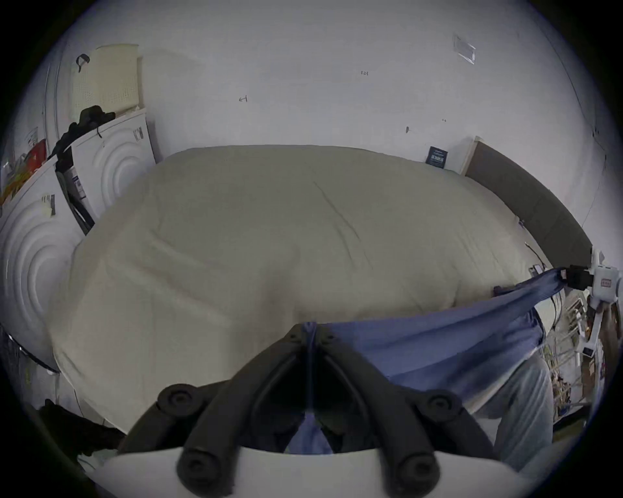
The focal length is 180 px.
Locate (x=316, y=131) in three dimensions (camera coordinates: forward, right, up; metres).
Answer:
(0.908, 0.024, 0.671)

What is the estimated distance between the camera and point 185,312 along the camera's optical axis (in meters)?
0.227

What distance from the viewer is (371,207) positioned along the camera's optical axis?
45.9 centimetres

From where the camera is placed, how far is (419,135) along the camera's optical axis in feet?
2.989

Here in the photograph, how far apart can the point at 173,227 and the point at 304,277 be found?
1.092 feet

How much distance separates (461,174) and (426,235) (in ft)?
4.013

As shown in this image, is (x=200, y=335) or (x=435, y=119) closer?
(x=200, y=335)

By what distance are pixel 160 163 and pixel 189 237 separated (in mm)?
760

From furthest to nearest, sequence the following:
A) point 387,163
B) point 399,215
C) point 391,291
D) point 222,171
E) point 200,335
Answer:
point 387,163 > point 222,171 > point 399,215 > point 391,291 > point 200,335

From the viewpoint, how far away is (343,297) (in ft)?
0.899

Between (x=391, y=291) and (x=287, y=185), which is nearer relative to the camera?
(x=391, y=291)

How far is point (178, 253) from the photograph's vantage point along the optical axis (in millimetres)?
301

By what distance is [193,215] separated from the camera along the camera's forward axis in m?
0.382

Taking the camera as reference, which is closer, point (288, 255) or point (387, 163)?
point (288, 255)

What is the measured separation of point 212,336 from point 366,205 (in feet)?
1.452

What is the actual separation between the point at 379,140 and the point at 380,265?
0.977 metres

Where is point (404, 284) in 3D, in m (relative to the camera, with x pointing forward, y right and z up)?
(0.299, 0.165, -0.061)

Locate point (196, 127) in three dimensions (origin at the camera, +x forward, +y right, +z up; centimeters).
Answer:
(79.3, -69.0, 73.1)

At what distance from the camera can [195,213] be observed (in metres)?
0.388

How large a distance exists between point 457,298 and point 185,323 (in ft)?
1.572

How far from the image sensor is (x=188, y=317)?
222 millimetres

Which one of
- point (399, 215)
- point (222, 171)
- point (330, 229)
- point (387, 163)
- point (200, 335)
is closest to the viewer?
point (200, 335)

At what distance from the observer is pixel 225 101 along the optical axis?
28.46 inches
